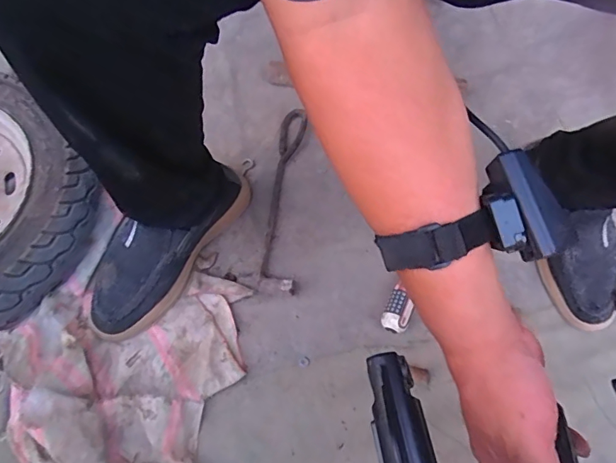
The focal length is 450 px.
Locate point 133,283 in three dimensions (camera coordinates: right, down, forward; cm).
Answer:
(-21.1, 6.3, 55.0)

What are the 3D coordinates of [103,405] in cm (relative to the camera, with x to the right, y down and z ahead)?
(-22.7, 19.4, 50.4)

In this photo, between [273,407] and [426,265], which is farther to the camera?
[273,407]

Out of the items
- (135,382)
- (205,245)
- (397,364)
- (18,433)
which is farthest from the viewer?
(205,245)

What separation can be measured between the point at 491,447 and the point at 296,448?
0.319 meters

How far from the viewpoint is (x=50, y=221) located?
0.544 metres

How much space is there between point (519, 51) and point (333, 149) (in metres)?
0.642

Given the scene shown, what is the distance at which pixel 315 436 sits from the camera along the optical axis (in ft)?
1.754

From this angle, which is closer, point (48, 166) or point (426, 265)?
point (426, 265)

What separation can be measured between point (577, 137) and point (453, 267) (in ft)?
1.258

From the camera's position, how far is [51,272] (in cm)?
55.1

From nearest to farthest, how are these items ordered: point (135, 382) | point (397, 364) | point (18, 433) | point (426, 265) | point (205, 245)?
1. point (426, 265)
2. point (397, 364)
3. point (18, 433)
4. point (135, 382)
5. point (205, 245)

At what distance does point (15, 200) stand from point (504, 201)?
599mm

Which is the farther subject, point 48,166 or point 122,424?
point 48,166

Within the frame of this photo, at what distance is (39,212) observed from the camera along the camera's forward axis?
1.775 feet

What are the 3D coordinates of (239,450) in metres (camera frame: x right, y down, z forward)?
(-0.081, 0.255, 0.529)

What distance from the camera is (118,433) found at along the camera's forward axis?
509mm

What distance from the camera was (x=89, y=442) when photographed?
1.553 feet

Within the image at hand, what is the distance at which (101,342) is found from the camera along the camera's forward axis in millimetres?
557

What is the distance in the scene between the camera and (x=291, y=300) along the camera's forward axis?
59.9cm

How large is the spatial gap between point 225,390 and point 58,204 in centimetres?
30.4

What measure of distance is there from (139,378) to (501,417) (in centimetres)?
42.9

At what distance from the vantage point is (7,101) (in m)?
0.609
